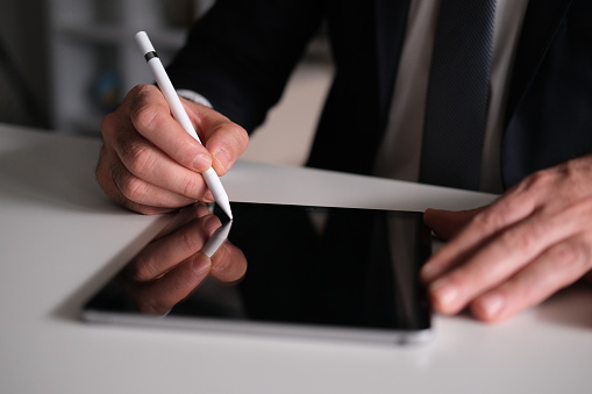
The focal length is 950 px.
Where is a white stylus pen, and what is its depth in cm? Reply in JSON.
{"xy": [180, 115], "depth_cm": 70.6}
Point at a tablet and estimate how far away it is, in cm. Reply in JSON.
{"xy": [278, 276], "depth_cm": 59.4}
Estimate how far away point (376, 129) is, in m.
0.999
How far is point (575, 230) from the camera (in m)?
0.603
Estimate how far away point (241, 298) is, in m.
0.567
